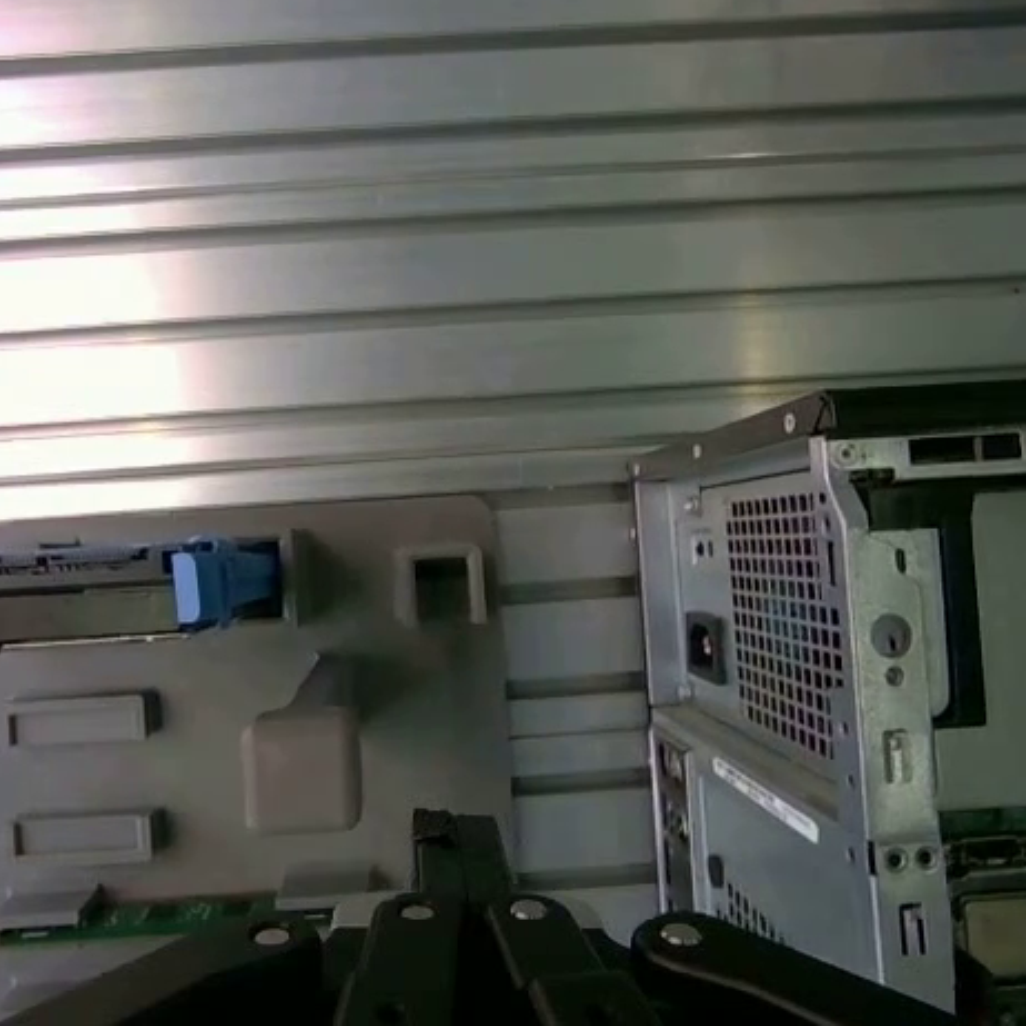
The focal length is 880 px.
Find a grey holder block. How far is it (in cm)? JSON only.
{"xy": [89, 838], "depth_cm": 34.4}
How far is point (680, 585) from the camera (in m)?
0.352
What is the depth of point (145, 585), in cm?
21.1
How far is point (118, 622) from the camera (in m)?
0.210
